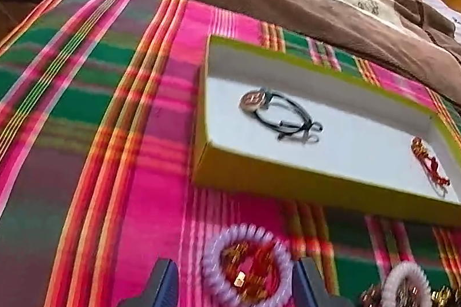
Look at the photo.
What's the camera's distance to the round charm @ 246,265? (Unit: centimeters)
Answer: 18.5cm.
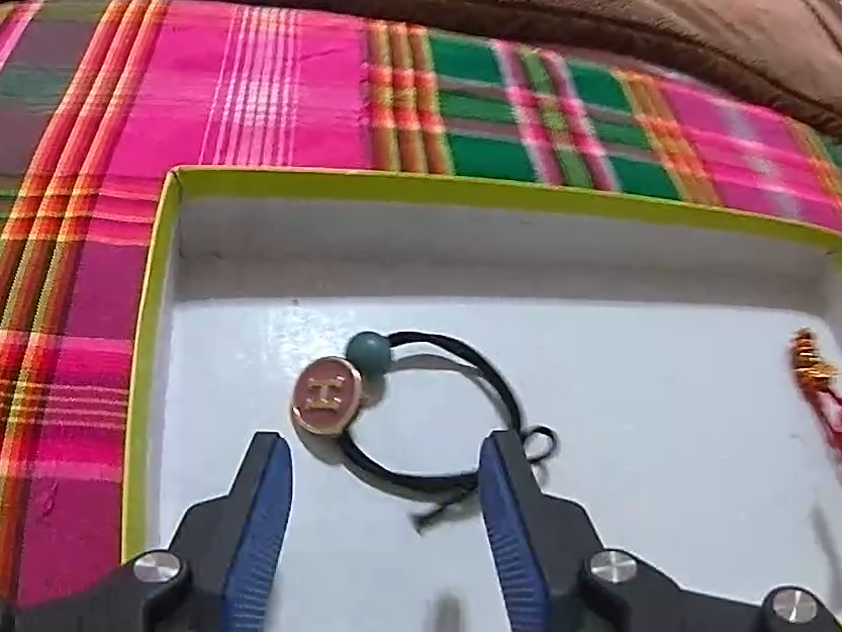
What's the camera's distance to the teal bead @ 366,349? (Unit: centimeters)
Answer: 16.5cm.
